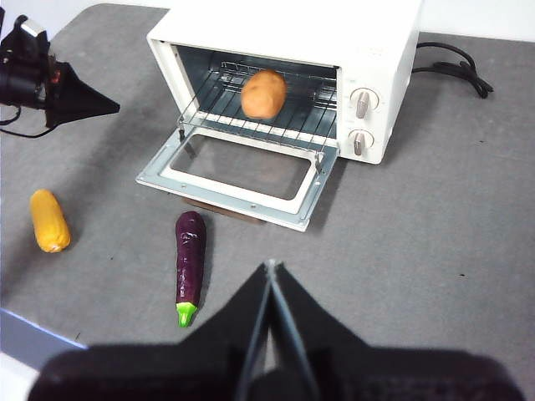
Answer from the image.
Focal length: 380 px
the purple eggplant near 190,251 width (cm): 3.8
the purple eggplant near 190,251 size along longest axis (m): 0.162
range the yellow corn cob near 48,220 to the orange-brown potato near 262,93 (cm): 39.0
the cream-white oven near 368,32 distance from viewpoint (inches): 19.4
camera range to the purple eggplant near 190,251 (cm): 53.8
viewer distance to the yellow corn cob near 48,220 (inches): 23.4
